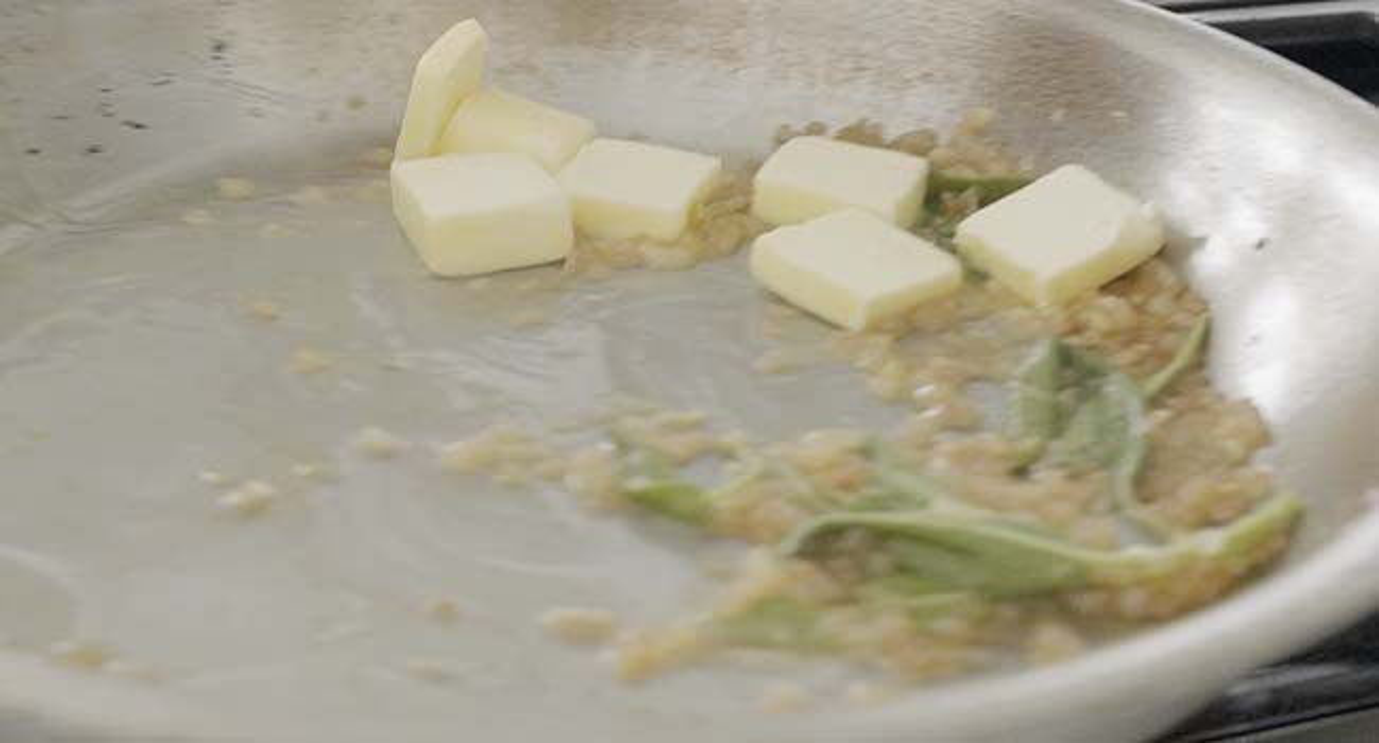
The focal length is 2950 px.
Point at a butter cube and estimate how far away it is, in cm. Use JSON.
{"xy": [1061, 236], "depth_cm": 50.7}
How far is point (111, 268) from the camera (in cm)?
51.1
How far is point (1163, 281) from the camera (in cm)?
50.9
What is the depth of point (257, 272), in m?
0.509
